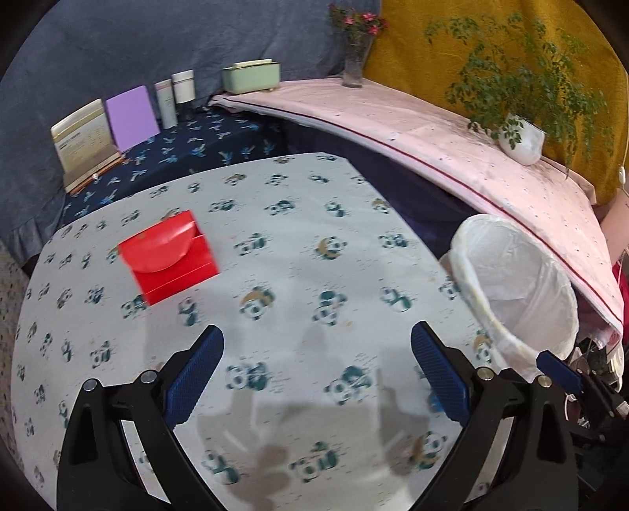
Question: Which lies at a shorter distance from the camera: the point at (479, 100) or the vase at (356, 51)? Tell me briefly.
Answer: The closer one is the point at (479, 100).

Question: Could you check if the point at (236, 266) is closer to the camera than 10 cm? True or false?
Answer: false

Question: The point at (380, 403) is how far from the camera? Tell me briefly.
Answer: Somewhere near 16.2 cm.

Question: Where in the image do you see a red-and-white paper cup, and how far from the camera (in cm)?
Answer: I can't find the red-and-white paper cup in this picture.

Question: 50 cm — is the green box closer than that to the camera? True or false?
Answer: false

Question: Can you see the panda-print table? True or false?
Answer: true

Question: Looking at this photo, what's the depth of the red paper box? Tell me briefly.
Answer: Approximately 20.8 cm.

